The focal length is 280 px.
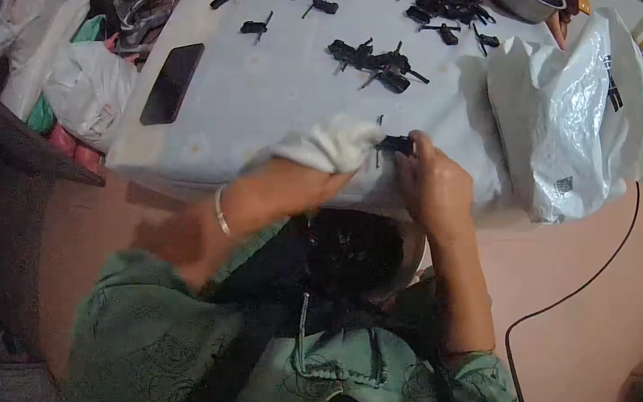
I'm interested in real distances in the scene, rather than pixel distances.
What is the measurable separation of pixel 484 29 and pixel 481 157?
0.991 ft

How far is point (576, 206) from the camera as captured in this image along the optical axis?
277mm

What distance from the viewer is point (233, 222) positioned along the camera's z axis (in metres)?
0.252

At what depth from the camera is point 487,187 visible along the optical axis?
336mm

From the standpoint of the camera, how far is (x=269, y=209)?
0.252 metres

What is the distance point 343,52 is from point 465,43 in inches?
9.13

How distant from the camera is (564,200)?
27.5 centimetres

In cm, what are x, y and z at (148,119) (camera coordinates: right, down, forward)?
(-28.1, -12.3, 37.2)

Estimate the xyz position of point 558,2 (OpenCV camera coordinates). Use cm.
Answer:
(66.0, -56.1, 42.0)

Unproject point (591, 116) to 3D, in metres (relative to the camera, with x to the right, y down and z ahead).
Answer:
(0.357, -0.107, 0.228)

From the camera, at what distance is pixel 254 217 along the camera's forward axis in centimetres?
25.2

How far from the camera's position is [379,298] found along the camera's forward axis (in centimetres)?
49.6

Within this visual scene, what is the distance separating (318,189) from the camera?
25.8cm

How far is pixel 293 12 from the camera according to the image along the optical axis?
429 millimetres
